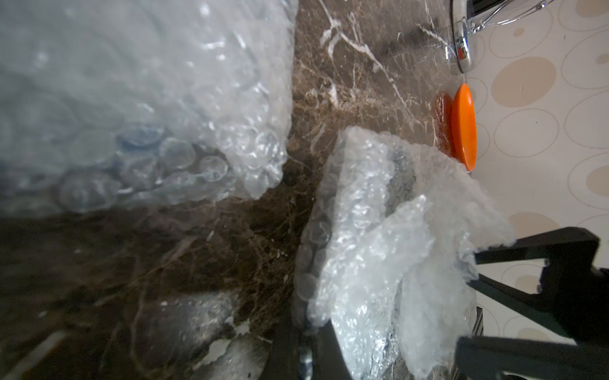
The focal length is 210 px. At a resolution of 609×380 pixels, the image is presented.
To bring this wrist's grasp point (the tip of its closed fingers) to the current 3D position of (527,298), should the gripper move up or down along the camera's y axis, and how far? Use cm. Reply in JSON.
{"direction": "down", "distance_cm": 2.2}

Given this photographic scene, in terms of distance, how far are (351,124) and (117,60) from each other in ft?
0.465

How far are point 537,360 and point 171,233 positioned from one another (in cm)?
14.8

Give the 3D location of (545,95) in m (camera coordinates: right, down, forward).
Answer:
(0.544, -0.198, 0.475)

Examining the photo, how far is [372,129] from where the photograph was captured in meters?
0.183

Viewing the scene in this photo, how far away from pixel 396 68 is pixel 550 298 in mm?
216

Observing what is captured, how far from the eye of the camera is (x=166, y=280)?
7.6cm

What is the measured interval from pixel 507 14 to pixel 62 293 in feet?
2.299

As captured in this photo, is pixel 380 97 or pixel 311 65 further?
pixel 380 97

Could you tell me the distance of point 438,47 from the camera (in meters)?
0.346

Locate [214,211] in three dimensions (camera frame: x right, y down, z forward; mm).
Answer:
(-36, 8, 88)

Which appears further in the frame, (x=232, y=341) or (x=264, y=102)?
(x=232, y=341)

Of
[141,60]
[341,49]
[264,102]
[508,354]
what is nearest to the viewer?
[141,60]

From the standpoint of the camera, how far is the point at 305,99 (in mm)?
128

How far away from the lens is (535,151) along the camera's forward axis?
0.485 metres

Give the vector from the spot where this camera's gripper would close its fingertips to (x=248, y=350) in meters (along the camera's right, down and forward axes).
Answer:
(-0.024, 0.018, 0.002)

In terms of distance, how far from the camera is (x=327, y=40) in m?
0.145

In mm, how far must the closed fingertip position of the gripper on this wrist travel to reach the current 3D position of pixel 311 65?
129

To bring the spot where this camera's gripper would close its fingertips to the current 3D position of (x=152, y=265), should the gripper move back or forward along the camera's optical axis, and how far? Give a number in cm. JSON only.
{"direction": "back", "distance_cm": 2.2}

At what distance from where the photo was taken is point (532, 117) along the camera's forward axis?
0.488 m

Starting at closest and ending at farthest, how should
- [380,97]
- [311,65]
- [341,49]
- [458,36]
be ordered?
[311,65]
[341,49]
[380,97]
[458,36]

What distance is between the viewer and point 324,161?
137 mm

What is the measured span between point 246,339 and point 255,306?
13 millimetres

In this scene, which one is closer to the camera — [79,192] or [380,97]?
[79,192]

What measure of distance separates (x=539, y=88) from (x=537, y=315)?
58.5 centimetres

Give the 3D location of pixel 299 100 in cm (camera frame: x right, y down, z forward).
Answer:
(-0.1, -4.9, 12.4)

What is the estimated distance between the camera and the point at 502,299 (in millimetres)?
154
